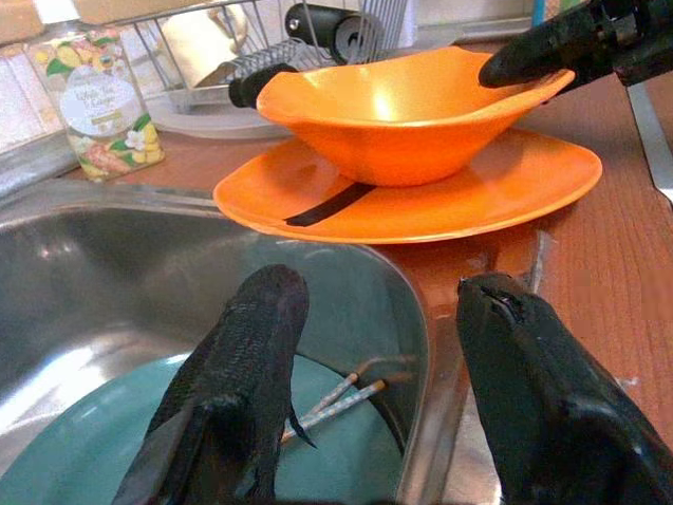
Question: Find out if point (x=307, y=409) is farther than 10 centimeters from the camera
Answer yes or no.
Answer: Yes.

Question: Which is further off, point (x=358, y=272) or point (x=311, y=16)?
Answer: Point (x=311, y=16).

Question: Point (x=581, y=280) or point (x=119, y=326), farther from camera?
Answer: Point (x=119, y=326).

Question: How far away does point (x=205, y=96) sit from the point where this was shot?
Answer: ~46.9 centimeters.

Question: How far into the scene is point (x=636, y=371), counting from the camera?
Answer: ~15.7 centimeters.

